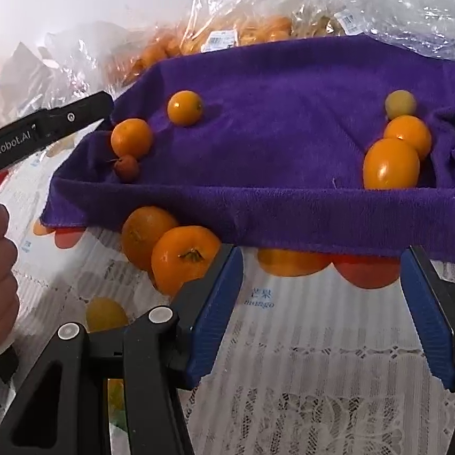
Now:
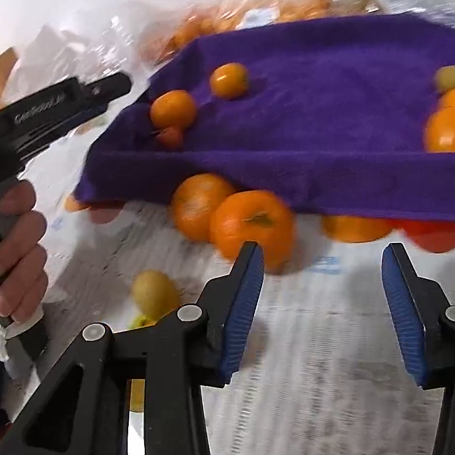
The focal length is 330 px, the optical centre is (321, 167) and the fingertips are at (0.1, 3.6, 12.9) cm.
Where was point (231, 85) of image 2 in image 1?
[185, 113]
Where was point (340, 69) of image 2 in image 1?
[295, 94]
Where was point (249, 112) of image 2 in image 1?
[201, 140]
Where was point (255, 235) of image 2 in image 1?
[188, 270]
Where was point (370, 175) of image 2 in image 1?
[305, 211]
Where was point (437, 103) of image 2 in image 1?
[383, 131]
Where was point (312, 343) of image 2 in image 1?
[244, 374]
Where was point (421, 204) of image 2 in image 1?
[358, 239]
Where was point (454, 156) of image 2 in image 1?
[389, 192]
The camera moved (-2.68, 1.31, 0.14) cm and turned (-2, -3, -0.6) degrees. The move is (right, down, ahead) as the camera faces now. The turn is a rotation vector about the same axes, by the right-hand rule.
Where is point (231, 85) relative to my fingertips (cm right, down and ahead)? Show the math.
Match in image 1: (185, 113)
Lens distortion: too large to triangulate
Depth ≈ 28.1 cm
Right of the camera ≈ -8.0 cm
Down from the camera ≈ -7.3 cm
Offset = (right, down, depth) - fingertips = (-8.0, -7.3, 28.1) - (0.1, 3.6, 12.9) = (-8.1, -10.9, 15.2) cm
If I closed now, would that point be between the fingertips? no
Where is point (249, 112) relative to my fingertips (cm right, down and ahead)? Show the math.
Match in image 1: (201, 140)
Lens distortion: too large to triangulate
Depth ≈ 27.4 cm
Right of the camera ≈ -6.2 cm
Down from the camera ≈ -4.7 cm
Offset = (right, down, depth) - fingertips = (-6.2, -4.7, 27.4) - (0.1, 3.6, 12.9) = (-6.3, -8.3, 14.5) cm
If I closed now, would that point be between the fingertips? no
